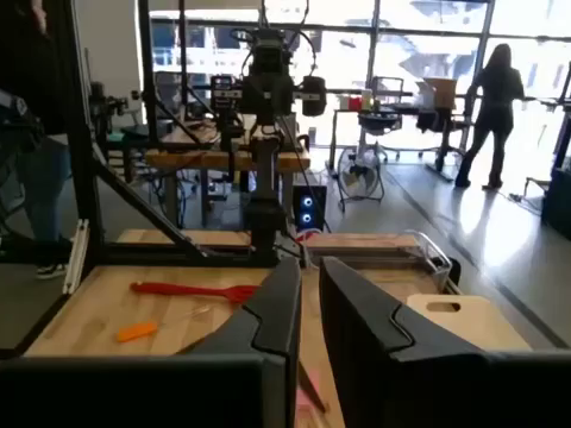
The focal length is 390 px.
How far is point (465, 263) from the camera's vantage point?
2.69 m

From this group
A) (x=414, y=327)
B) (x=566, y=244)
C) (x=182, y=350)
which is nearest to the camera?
(x=414, y=327)

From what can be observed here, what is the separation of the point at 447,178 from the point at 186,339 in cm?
452.1

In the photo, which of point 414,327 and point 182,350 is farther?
point 182,350

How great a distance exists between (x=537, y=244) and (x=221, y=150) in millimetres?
2647

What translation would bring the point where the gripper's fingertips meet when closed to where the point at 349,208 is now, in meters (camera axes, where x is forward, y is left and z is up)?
(3.437, -0.571, 0.067)

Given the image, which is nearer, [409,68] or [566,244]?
[566,244]

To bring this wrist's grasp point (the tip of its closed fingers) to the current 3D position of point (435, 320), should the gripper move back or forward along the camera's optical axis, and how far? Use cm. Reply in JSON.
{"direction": "forward", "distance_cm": 53.2}

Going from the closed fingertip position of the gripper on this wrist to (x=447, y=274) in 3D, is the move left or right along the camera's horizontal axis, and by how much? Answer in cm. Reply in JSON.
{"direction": "right", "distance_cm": 33.1}

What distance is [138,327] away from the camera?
637mm

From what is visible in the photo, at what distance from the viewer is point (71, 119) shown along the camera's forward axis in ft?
2.24

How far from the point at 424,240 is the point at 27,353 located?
2.787 ft

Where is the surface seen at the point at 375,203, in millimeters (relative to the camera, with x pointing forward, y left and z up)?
(3715, -856, 97)

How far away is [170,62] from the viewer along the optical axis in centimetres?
386.8

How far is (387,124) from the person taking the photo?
13.659 feet

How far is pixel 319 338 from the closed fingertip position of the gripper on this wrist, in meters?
0.56

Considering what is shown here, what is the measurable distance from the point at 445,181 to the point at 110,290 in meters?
4.38

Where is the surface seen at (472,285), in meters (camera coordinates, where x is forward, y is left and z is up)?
(2.430, -1.169, -0.449)

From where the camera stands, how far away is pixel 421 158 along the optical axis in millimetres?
4710

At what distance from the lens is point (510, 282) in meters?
2.48

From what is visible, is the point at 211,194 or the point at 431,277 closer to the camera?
the point at 431,277

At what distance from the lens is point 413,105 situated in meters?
4.23

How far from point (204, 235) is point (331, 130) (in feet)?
11.26

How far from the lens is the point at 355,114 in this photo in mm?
4231

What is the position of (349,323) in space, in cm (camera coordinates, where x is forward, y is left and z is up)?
(8.0, -1.3, -2.3)

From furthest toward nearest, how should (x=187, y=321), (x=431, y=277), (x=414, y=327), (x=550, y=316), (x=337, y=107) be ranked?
1. (x=337, y=107)
2. (x=550, y=316)
3. (x=431, y=277)
4. (x=187, y=321)
5. (x=414, y=327)

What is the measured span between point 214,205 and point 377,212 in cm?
146.6
